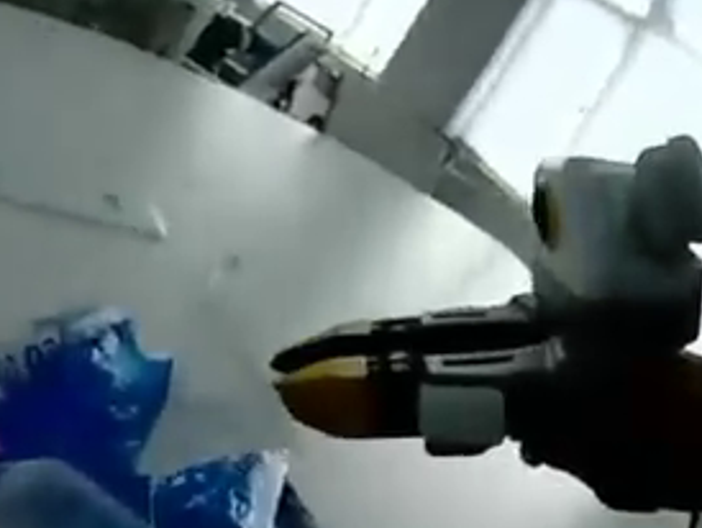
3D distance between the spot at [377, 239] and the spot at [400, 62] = 2.7 m
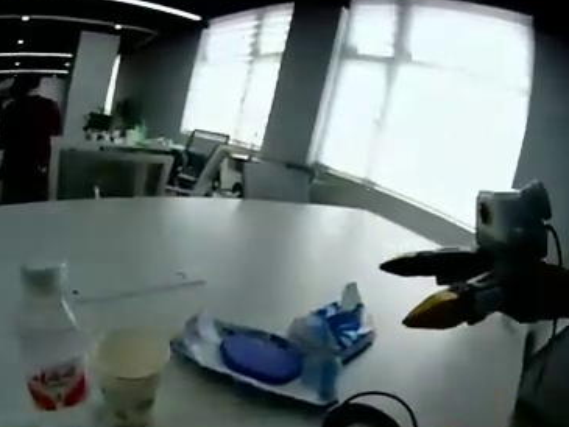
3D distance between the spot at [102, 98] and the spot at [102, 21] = 1.4 m
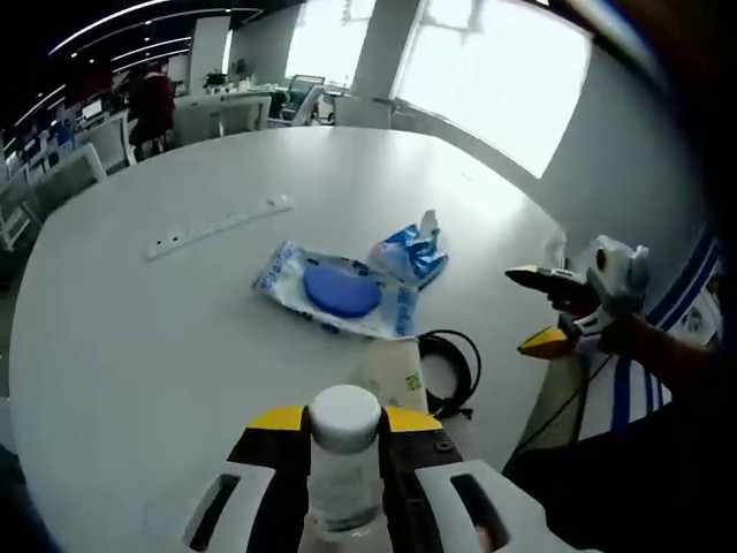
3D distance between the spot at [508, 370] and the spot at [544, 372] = 0.1 m
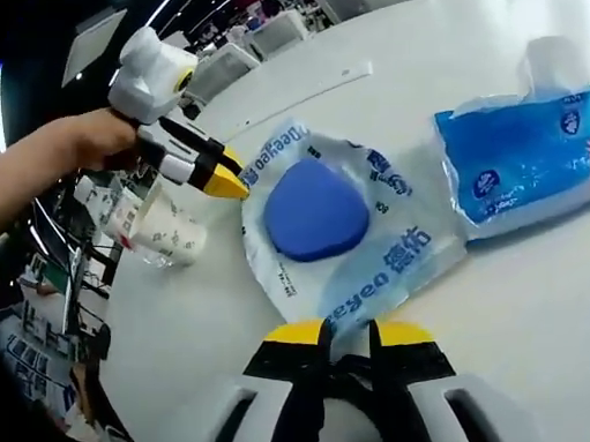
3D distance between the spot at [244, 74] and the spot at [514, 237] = 1.1 m
